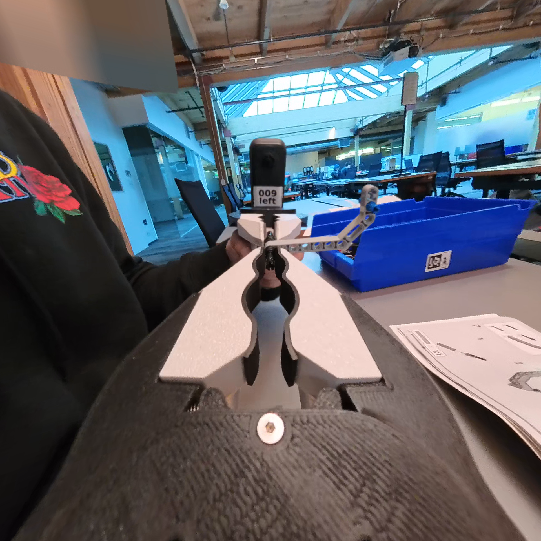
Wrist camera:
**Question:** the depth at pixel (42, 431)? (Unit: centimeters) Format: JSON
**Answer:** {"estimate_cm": 15.5}

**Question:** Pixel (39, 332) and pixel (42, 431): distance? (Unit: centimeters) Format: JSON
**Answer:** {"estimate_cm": 7.4}

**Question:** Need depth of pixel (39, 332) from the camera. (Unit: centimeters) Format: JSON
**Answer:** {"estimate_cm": 18.4}

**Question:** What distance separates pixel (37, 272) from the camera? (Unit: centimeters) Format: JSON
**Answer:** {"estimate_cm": 19.3}

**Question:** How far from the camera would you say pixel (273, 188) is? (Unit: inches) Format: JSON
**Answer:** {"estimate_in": 11.8}

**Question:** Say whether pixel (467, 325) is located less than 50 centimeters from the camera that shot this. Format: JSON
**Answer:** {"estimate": true}

